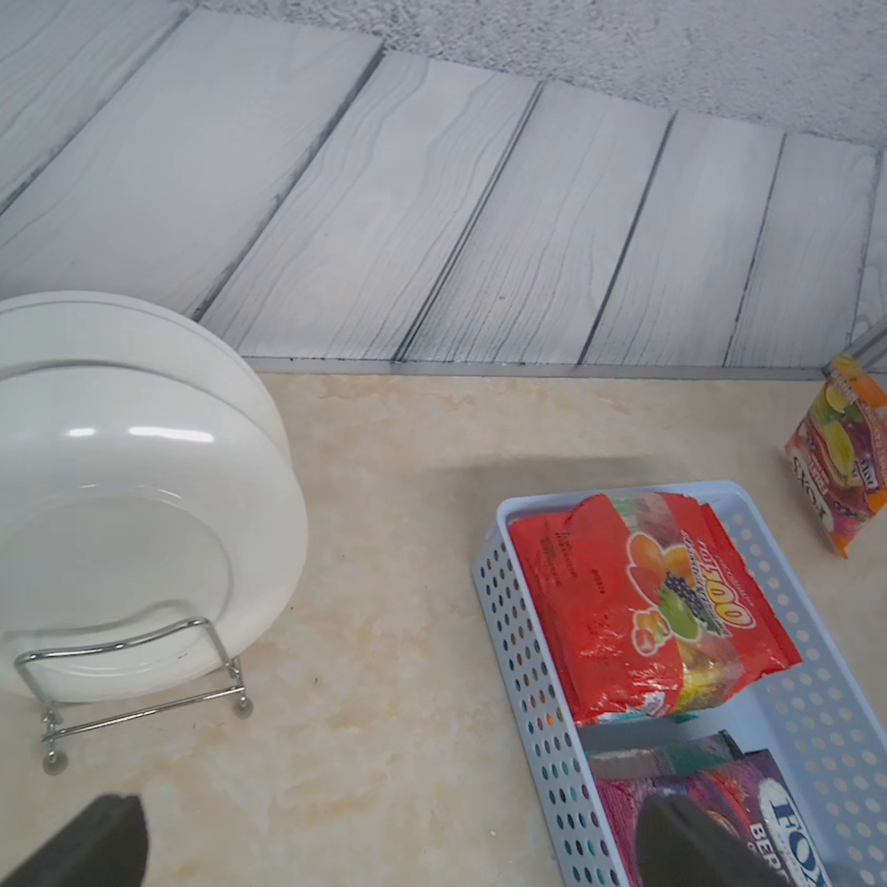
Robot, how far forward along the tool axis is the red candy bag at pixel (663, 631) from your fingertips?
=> 20.7cm in the pointing direction.
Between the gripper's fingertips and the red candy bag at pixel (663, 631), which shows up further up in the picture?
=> The red candy bag at pixel (663, 631) is further up in the picture.
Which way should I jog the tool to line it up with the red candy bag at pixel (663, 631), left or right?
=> Right.
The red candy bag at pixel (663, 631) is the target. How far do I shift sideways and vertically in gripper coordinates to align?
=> Move the gripper 18.2cm to the right and 13.2cm down.
